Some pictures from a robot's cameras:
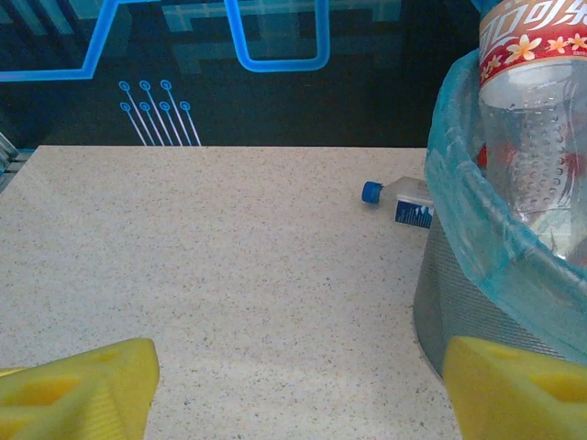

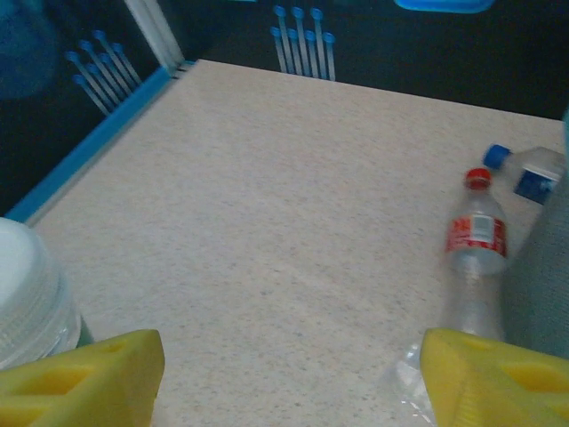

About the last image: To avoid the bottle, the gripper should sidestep left.
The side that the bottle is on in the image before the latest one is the right.
